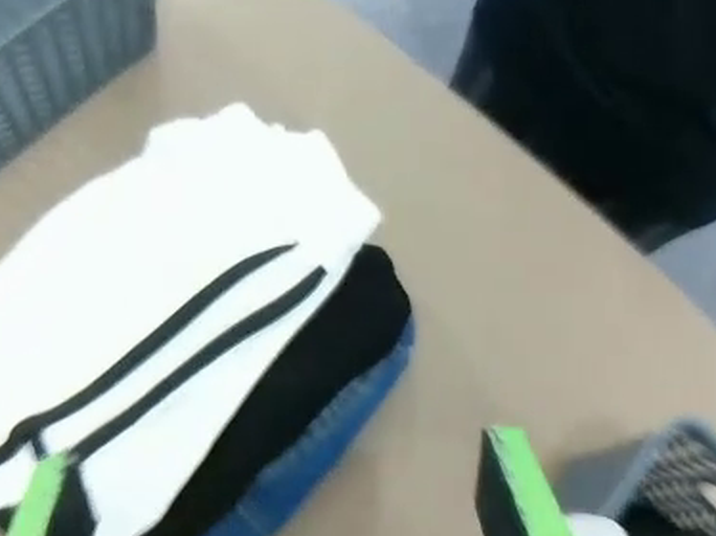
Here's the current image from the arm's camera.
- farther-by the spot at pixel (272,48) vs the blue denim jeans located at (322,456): 15.1 cm
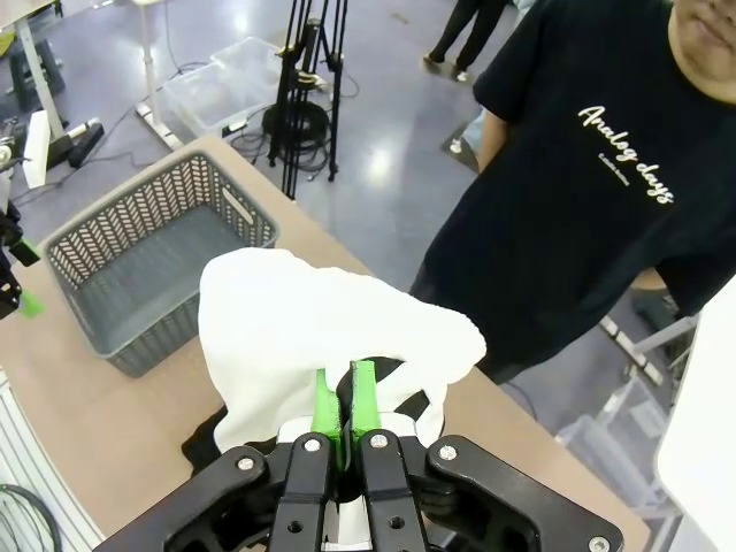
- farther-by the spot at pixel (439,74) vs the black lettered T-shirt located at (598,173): 219.6 cm
